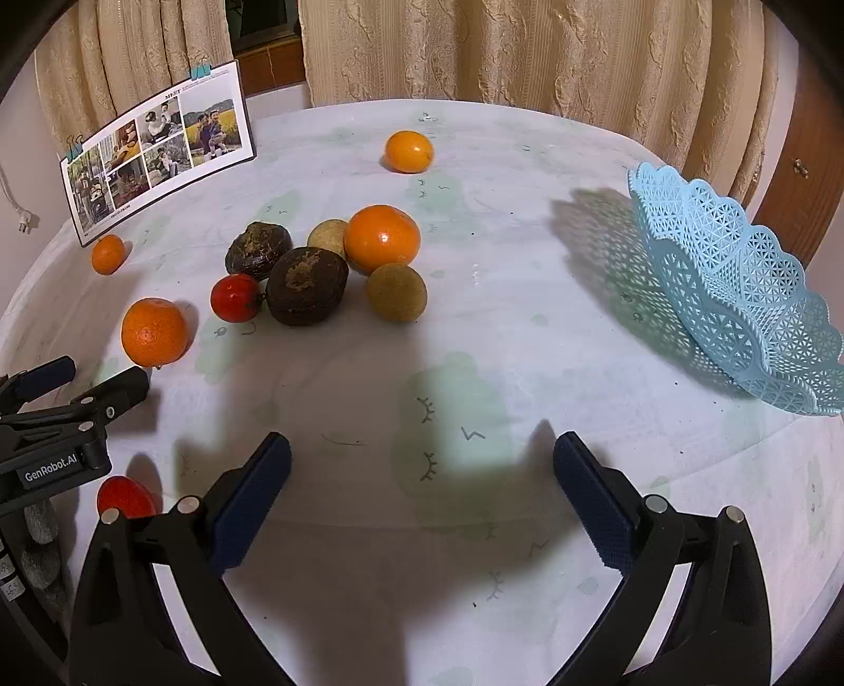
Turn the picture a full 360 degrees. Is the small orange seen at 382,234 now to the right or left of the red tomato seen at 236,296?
Right
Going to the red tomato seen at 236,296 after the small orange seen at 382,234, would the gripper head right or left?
Left
